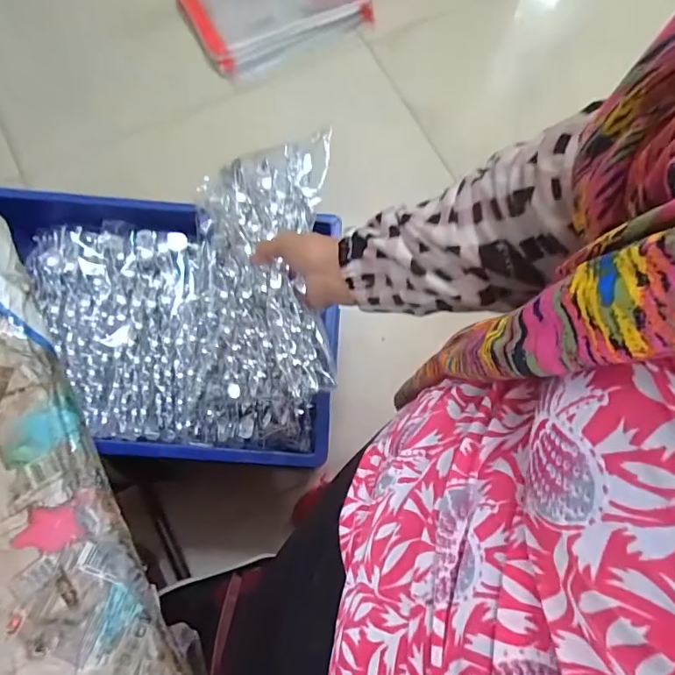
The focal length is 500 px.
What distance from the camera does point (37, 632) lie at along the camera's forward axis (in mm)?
218

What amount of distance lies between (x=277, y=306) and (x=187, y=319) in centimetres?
24.1

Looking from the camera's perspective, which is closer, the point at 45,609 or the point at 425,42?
the point at 45,609

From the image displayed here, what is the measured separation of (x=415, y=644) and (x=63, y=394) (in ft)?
0.654

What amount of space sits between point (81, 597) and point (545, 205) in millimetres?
295

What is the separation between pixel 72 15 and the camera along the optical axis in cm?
123.6

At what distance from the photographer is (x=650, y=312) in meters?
0.123

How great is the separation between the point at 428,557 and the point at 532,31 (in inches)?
57.30

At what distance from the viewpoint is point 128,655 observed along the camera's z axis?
0.218 metres

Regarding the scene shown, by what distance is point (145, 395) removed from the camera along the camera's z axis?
693mm

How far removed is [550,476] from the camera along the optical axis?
154 millimetres

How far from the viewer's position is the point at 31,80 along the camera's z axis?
3.948 ft

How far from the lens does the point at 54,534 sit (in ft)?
0.745

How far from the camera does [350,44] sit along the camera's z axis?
3.838ft

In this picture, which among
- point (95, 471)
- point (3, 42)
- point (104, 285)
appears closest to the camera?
point (95, 471)

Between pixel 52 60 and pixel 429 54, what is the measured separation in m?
0.946

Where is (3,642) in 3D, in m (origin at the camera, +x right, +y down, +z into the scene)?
(-0.146, 0.133, 0.217)

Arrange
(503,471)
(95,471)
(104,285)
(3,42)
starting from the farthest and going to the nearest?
(3,42) > (104,285) > (95,471) > (503,471)

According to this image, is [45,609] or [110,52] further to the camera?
[110,52]

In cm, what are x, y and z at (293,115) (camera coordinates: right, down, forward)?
(-10.6, -53.3, 118.8)

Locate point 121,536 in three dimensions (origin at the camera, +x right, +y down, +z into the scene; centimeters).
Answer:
(-10.1, 9.3, 23.2)

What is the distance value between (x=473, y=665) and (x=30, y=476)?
208 millimetres
